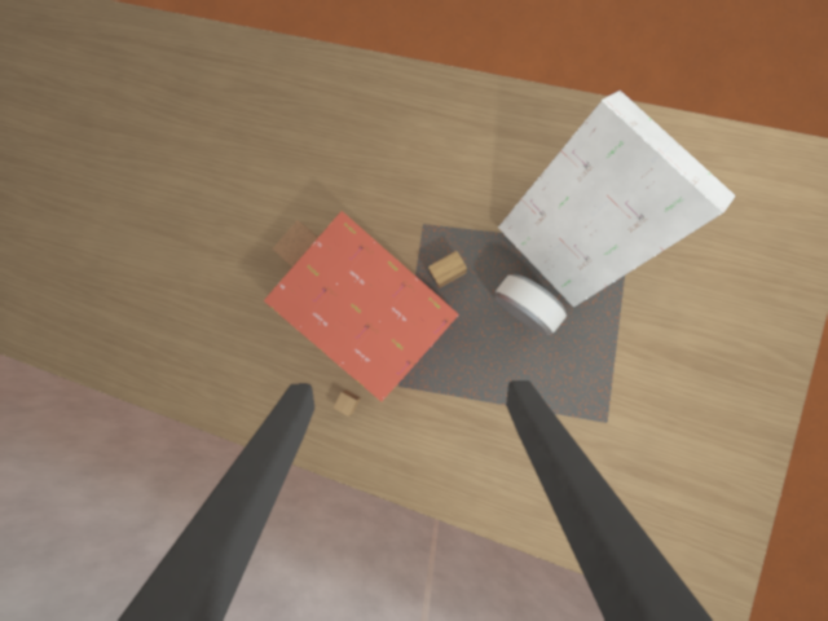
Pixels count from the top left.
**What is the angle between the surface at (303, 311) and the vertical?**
79°

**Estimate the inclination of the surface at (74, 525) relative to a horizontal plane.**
90°

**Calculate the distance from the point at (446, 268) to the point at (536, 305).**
125 mm

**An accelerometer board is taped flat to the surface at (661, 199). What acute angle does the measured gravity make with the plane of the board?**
33°

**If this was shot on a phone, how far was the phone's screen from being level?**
8°

